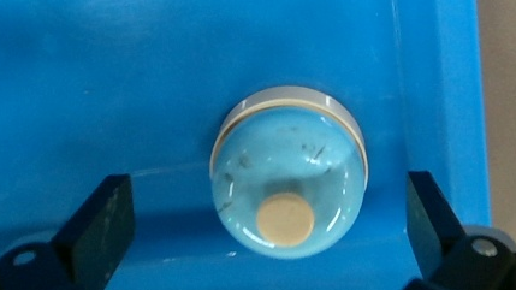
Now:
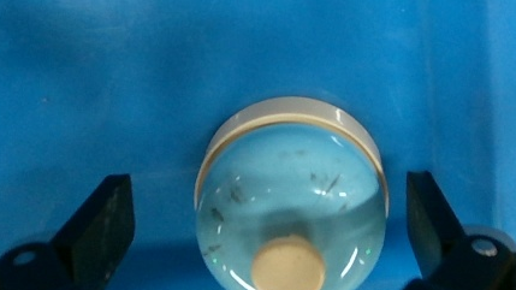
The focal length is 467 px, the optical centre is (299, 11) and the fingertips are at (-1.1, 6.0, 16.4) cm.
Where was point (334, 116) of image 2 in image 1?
[324, 101]
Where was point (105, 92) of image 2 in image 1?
[134, 84]
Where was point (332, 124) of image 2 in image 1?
[321, 107]
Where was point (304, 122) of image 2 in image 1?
[299, 105]
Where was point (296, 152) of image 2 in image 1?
[291, 128]
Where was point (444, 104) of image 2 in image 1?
[411, 91]
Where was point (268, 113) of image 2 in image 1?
[269, 99]
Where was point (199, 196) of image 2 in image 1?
[213, 166]
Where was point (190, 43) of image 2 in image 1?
[204, 43]
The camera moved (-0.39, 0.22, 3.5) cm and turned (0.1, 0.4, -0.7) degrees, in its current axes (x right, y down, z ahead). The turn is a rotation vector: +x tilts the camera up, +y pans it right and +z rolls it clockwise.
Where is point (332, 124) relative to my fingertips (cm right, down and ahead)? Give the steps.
Match in image 1: (321, 107)
Lens distortion: small
With the camera's turn undone = (321, 107) rotated by (-0.1, -0.4, 0.7) degrees = (317, 108)
Shift in y = 108 - 124 = -16 px
Pixels from centre = 108 - 11 = 97 px
Depth = (focal length * move down - pixels from centre * move ahead) / shift = (467 * 0.22 - 97 * 3.5) / (-16) = (102.74 - 339.5) / (-16) = -236.76 / (-16) = 14.8 cm
Right of the camera = (x - centre x) * depth / focal length = (332 - 299) * 14.8 / 467 = 1.0 cm
Down from the camera = (y - centre y) * depth / focal length = (124 - 11) * 14.8 / 467 = 3.6 cm
Offset = (right, down, depth) - fingertips = (1.0, 3.6, 14.8) - (-1.1, 6.0, 16.4) = (2.1, -2.4, -1.6) cm
Between the fingers? no
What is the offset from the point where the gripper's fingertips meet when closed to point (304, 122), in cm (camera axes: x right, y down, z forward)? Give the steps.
Match in image 1: (299, 105)
Lens distortion: small
With the camera's turn undone = (299, 105) rotated by (-0.1, -0.4, 0.7) degrees = (295, 106)
Shift in y = 106 - 122 = -16 px
Pixels from centre = 106 - 11 = 95 px
Depth = (focal length * move down - pixels from centre * move ahead) / shift = (467 * 0.22 - 95 * 3.5) / (-16) = (102.74 - 332.5) / (-16) = -229.76 / (-16) = 14.4 cm
Right of the camera = (x - centre x) * depth / focal length = (304 - 299) * 14.4 / 467 = 0.2 cm
Down from the camera = (y - centre y) * depth / focal length = (122 - 11) * 14.4 / 467 = 3.4 cm
Offset = (right, down, depth) - fingertips = (0.2, 3.4, 14.4) - (-1.1, 6.0, 16.4) = (1.3, -2.6, -2.0) cm
Between the fingers? no
